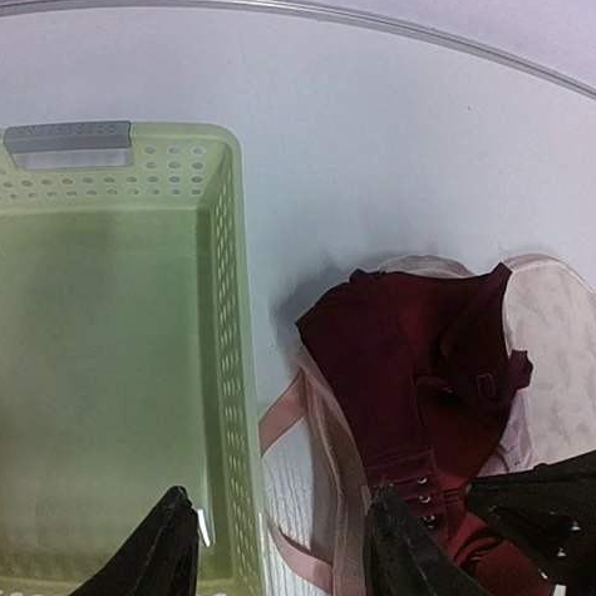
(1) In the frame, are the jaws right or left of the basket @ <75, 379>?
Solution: right
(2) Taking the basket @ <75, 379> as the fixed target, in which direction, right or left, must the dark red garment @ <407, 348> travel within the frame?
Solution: left
